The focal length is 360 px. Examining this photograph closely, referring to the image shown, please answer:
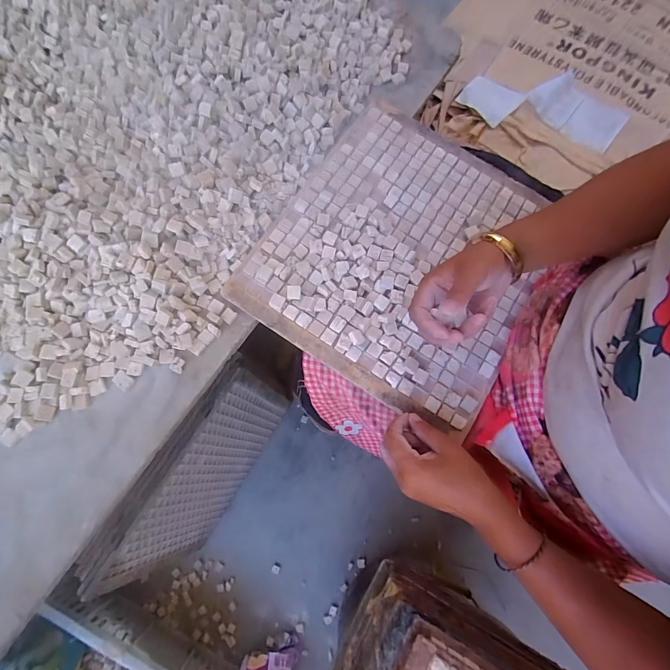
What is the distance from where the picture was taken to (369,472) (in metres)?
0.811

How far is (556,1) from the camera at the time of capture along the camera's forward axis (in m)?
1.252

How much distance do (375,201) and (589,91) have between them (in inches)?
45.40

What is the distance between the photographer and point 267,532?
0.812m

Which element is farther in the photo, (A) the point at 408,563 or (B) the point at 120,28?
(A) the point at 408,563

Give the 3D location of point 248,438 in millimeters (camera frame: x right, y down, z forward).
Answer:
(-177, 212, 728)

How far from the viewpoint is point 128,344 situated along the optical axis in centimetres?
39.2

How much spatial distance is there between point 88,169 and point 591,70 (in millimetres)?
1457

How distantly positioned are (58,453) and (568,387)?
510mm

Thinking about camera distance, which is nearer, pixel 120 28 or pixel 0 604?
pixel 0 604

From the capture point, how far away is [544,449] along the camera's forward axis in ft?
1.159

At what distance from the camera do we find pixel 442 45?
0.558 metres

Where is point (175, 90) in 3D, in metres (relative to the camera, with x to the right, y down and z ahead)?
(-0.198, -0.302, 0.442)

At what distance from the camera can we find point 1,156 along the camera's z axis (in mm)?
443

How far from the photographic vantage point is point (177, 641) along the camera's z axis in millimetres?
731

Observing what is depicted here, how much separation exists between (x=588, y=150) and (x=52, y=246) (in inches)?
52.31

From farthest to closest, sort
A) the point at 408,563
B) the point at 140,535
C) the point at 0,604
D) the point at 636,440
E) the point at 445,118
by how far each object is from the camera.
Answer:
the point at 445,118 → the point at 408,563 → the point at 140,535 → the point at 0,604 → the point at 636,440

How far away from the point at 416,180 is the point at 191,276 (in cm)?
30.6

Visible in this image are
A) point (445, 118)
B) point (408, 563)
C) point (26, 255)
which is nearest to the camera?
point (26, 255)

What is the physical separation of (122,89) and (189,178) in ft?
0.525

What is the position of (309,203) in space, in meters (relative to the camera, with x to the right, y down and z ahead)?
(-0.032, -0.164, 0.445)

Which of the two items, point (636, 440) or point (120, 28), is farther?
point (120, 28)

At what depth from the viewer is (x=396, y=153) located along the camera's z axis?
1.547 ft
